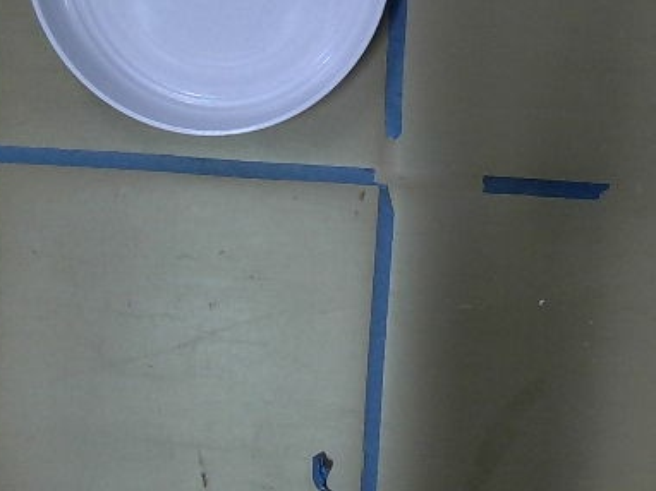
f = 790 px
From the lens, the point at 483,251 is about 46.6 cm away.
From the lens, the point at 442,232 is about 46.7 cm away.
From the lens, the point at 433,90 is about 45.3 cm away.
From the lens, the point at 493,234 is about 46.3 cm away.
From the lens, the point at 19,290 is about 50.4 cm away.
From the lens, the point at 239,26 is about 45.7 cm away.
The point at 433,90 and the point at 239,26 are 11.6 cm apart.
